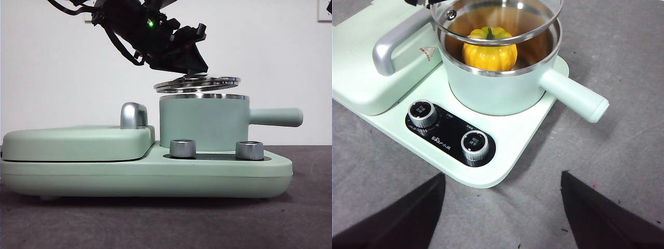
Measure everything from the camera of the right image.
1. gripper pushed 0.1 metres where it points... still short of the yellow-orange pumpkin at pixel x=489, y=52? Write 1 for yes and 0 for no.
1
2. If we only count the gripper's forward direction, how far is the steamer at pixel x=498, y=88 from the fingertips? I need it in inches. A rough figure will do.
About 7 inches
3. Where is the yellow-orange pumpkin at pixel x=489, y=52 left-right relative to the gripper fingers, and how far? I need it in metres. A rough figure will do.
0.02 metres to the left
